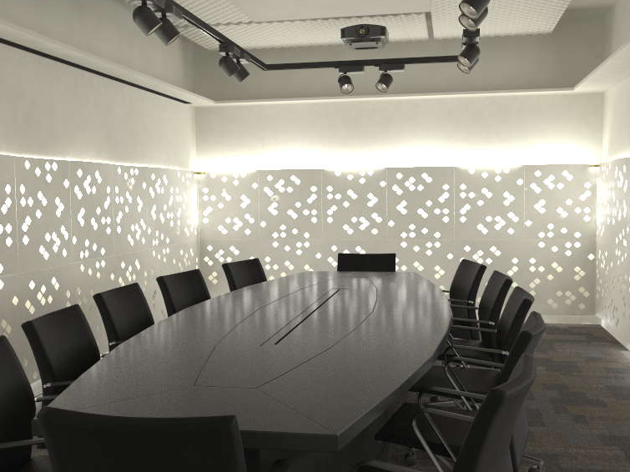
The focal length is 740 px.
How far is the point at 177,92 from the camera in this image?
6.03m

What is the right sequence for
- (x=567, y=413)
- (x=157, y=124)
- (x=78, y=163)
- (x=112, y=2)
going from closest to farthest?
(x=567, y=413) → (x=78, y=163) → (x=112, y=2) → (x=157, y=124)

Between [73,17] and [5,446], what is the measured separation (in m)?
3.65

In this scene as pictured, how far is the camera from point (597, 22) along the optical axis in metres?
6.40

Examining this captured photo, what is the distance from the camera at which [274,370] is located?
2195mm

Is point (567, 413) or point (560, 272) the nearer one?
point (567, 413)

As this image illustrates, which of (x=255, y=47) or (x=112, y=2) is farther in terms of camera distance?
(x=255, y=47)

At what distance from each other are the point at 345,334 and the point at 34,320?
43.6 inches

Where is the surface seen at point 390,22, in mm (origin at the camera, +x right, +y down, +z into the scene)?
(577, -1645, 5713)

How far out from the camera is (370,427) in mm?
2851

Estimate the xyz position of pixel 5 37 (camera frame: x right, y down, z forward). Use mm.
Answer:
(-1633, -1045, 3900)

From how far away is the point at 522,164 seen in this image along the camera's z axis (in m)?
6.58

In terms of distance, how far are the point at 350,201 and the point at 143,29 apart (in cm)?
373

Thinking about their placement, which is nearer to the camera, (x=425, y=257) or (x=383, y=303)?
(x=383, y=303)

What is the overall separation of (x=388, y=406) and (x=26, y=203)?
2.97 meters

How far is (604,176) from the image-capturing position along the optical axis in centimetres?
637

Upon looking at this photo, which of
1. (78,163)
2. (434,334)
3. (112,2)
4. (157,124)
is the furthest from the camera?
(157,124)

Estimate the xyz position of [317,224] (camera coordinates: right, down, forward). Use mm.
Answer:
(23, -103, 6808)

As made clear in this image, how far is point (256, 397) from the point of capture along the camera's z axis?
191 centimetres

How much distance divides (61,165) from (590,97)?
444 cm

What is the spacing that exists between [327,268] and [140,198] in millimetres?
1917

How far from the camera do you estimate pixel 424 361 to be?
7.53ft

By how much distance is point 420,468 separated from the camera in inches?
125
